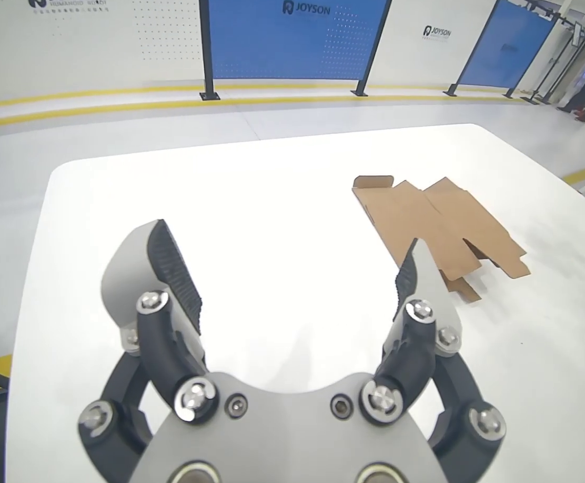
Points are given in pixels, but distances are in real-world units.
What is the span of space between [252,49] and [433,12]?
1.66 meters

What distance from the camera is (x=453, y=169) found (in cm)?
50.3

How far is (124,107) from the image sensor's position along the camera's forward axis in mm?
1568

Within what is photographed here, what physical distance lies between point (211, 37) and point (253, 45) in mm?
305

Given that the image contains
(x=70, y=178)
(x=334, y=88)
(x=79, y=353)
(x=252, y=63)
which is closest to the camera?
(x=79, y=353)

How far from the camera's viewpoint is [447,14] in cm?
203.2

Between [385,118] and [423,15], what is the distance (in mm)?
965

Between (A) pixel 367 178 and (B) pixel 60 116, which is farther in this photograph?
(B) pixel 60 116

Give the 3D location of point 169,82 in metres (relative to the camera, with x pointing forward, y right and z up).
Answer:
(1.692, -0.882, 1.134)

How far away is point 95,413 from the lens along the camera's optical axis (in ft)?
0.22

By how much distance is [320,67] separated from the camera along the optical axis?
6.672 feet

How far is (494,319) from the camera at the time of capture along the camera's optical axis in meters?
0.29

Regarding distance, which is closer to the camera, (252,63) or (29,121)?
(29,121)

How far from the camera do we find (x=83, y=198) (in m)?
0.32

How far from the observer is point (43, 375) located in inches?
7.76

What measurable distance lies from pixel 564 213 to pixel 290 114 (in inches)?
72.01

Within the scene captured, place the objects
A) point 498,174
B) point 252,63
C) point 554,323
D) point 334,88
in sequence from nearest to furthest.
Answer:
point 554,323 → point 498,174 → point 252,63 → point 334,88

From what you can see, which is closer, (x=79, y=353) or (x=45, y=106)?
(x=79, y=353)

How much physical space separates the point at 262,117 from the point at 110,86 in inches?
40.80

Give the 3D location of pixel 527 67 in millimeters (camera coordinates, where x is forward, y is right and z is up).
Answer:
(2834, 3000, 2199)

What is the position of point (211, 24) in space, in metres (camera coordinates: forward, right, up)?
(1.539, -0.541, 1.439)

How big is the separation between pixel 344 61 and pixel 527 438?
2.54 m

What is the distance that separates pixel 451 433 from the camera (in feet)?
0.22
